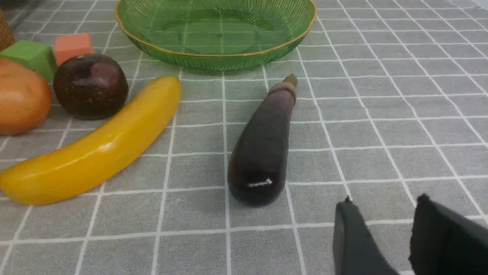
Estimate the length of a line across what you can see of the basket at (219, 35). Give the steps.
Actual size ≈ 19.6 cm
Opposite edges: (127, 35), (305, 35)
Size in pixels = 305 - 127 = 178 px
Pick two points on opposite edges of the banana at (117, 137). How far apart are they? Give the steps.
Actual size ≈ 15.5 cm
Opposite edges: (12, 200), (180, 100)
Size in pixels = √((180 - 12)² + (200 - 100)²) = 196 px
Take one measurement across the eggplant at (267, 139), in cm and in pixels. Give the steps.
Actual size ≈ 3.7 cm
Opposite edges: (239, 136), (288, 142)
Size in pixels = √((288 - 239)² + (142 - 136)²) = 49 px
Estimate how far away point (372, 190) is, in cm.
27.7
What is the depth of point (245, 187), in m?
0.230
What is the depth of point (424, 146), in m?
0.315
